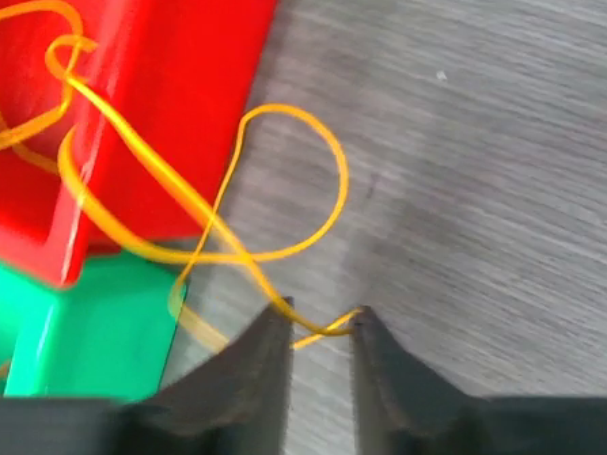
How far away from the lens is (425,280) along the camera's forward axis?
0.601 ft

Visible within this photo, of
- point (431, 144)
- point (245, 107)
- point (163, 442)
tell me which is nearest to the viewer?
point (163, 442)

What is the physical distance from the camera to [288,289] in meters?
0.20

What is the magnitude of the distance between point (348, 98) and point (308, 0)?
40mm

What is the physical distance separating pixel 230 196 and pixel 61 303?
8.3cm

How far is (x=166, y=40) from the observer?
0.515 feet

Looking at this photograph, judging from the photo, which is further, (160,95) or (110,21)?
(160,95)

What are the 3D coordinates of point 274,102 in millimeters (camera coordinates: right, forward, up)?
(-11, 205, 47)

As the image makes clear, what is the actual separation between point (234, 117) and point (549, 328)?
0.13 metres

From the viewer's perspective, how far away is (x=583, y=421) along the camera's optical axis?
0.03m

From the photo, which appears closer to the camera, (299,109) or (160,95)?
(160,95)

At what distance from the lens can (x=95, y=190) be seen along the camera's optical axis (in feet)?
0.49

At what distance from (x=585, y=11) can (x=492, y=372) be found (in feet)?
0.39

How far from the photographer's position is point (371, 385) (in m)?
0.09

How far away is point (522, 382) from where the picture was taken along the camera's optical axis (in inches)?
6.73

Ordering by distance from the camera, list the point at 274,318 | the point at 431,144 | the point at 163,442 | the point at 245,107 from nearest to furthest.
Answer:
the point at 163,442 → the point at 274,318 → the point at 431,144 → the point at 245,107

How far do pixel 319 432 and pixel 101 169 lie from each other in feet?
0.40

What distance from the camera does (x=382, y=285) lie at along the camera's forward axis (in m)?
0.19

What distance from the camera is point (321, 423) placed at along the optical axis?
0.20 metres

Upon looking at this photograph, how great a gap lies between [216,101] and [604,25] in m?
0.13

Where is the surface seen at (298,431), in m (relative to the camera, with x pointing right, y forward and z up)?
(-0.002, 0.202, -0.079)

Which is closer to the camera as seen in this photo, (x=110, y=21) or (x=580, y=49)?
(x=110, y=21)

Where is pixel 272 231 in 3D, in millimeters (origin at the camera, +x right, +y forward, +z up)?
(-12, 206, -2)
